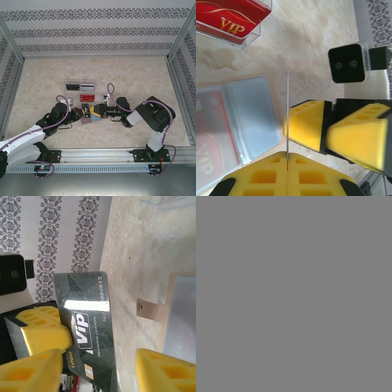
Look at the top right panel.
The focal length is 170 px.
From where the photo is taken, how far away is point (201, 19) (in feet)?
0.533

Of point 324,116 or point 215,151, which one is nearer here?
point 215,151

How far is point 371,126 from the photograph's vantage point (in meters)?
0.110

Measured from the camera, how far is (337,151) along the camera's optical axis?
0.370 ft

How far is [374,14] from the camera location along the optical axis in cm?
71.3

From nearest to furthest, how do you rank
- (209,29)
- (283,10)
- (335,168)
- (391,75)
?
(209,29) → (283,10) → (335,168) → (391,75)

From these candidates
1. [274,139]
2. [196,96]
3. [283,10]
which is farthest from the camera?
[283,10]

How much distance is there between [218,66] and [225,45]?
30 millimetres

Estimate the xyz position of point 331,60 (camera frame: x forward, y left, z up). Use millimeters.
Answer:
(191, -43, 42)

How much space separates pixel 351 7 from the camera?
658 millimetres

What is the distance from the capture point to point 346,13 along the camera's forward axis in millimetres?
593

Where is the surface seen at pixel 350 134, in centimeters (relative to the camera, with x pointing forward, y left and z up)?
(11.1, -3.7, -2.4)

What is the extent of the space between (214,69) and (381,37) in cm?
70.6

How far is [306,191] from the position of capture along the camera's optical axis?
5.7cm

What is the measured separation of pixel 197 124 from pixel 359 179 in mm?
470

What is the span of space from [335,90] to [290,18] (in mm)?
207

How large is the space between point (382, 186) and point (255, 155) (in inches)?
25.13

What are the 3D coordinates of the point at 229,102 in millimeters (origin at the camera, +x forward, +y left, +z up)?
(181, 71, -5)

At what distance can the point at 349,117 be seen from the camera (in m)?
0.126

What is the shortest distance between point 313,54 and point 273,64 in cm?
13.9

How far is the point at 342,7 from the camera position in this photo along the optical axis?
0.567 metres

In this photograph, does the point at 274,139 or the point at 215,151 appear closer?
the point at 215,151
